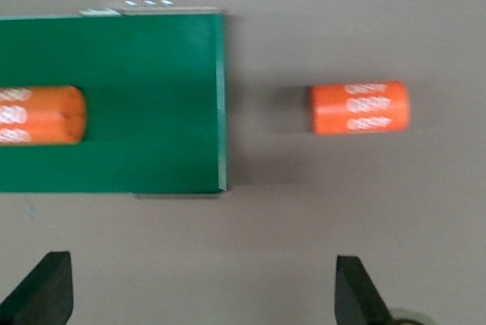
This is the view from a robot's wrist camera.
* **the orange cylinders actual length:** 3 inches.
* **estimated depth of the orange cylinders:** 15 inches.
